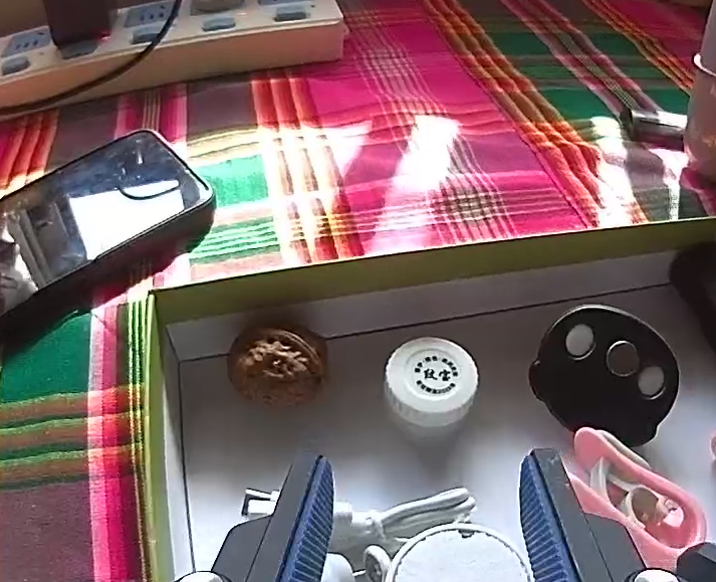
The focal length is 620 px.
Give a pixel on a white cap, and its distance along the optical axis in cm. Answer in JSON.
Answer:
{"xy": [432, 379], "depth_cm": 17.5}

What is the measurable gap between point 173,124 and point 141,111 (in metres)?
0.026

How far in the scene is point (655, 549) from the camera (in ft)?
0.460

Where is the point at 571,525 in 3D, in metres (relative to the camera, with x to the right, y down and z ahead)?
(0.034, 0.038, 0.090)

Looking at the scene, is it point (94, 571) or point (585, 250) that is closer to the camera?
point (94, 571)

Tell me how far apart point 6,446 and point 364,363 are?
4.94 inches

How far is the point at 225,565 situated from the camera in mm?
86

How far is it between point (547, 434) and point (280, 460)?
0.082 meters

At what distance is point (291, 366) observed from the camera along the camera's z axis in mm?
174

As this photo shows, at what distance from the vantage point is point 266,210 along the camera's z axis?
0.252m

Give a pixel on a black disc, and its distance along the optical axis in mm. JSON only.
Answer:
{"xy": [608, 369], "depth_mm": 178}

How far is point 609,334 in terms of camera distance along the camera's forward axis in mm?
182

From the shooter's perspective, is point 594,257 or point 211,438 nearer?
point 211,438

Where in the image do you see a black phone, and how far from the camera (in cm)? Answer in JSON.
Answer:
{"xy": [33, 256], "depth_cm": 22.1}

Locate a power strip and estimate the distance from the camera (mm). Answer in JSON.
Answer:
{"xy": [198, 56], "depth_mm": 322}

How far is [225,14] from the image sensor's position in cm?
33.5

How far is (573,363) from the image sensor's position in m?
0.181

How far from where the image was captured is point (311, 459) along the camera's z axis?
4.59 inches

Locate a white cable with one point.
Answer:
(415,518)

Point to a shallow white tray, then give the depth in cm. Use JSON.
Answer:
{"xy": [405, 286], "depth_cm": 19.6}

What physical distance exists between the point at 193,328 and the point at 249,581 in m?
0.116

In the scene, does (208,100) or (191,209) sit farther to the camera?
(208,100)

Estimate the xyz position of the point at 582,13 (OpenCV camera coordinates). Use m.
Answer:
(0.169, -0.218, 0.424)
